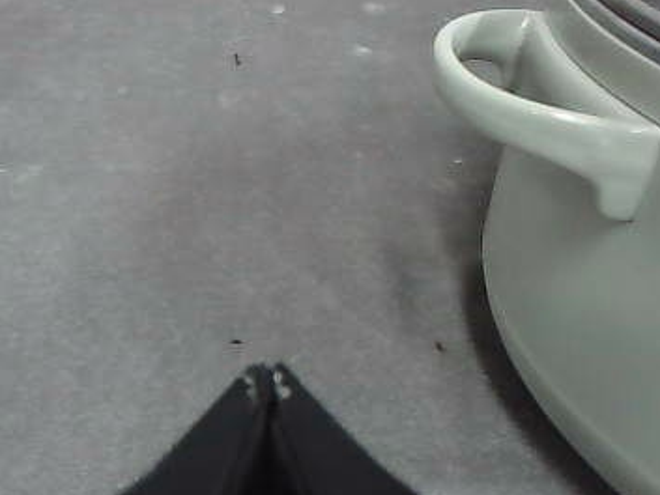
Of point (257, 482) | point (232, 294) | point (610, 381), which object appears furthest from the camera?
point (232, 294)

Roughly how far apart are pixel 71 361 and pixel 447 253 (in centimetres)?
15.7

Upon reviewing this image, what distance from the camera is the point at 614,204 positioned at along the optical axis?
0.20 meters

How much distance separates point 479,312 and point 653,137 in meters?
0.14

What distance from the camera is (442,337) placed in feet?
1.03

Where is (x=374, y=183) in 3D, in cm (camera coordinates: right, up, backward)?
(2.1, 3.0, -39.7)

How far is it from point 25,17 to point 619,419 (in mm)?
465

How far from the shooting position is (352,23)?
557 millimetres

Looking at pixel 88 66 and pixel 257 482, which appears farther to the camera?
pixel 88 66

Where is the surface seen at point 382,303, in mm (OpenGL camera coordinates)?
(20, -21, -328)

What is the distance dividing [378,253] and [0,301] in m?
0.15

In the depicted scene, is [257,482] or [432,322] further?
[432,322]

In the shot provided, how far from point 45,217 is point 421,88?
0.738 ft

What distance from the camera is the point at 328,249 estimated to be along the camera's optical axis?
355 millimetres

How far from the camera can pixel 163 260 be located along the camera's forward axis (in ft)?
1.13

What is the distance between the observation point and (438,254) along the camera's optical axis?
354 millimetres

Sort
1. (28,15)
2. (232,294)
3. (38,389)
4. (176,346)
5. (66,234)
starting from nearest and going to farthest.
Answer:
(38,389) → (176,346) → (232,294) → (66,234) → (28,15)

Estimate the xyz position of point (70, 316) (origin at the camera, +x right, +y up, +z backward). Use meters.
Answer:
(-0.097, -0.026, -0.313)

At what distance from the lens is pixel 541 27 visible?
23.6 cm

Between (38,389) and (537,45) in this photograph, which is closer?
(537,45)

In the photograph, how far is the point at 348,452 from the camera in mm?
102

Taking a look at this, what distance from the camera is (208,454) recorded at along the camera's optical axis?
99 mm

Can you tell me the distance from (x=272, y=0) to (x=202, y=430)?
51.8 centimetres
